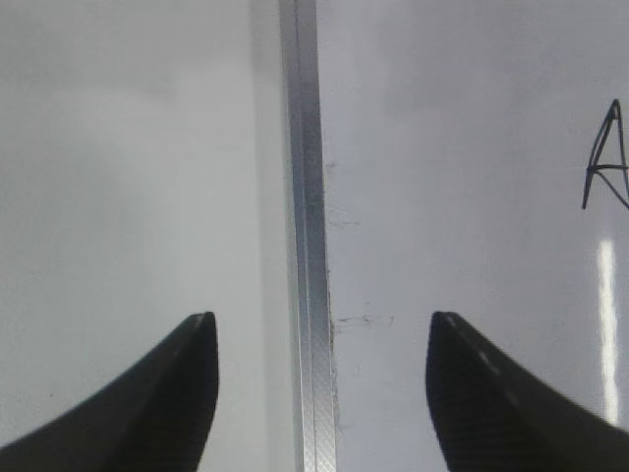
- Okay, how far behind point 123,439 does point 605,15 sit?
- Point 605,15 is 238 mm farther back.
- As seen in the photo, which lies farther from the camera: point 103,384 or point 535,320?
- The more distant is point 535,320.
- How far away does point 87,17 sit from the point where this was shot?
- It's about 255 mm away.
